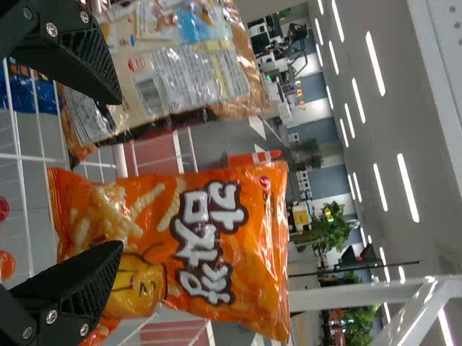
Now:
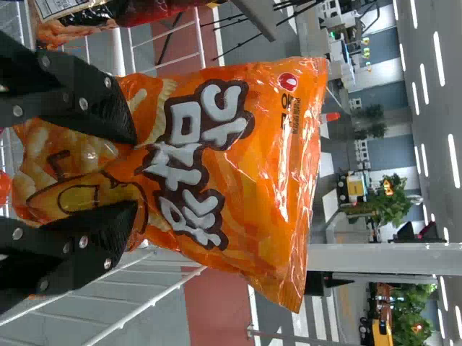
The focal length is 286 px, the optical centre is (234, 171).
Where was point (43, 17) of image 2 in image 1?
[82, 142]
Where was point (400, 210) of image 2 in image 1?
[341, 235]
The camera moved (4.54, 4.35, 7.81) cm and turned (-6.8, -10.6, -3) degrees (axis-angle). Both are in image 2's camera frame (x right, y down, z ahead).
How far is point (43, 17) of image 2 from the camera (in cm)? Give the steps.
Match in image 1: (82, 142)
Lens distortion: small
Corrected for the turn = (82, 142) rotated by (6.8, 10.6, 3) degrees = (145, 104)
Disparity in x = 145 - 43 = 102 px
Pixels from centre = 145 - 234 = -89 px
Depth = (focal length · move right - pixels from centre · move ahead) / disparity = (286 · 4.54 - (-89) · 7.81) / 102 = (1298.44 - (-695.09)) / 102 = 1993.53 / 102 = 19.5 cm
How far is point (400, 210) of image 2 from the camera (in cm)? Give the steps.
Match in image 1: (341, 235)
Lens distortion: small
Corrected for the turn = (341, 235) rotated by (6.8, 10.6, 3) degrees = (400, 212)
Disparity in y = 212 - 210 = 2 px, too small to triangulate
Estimated depth ≈ 607.7 cm
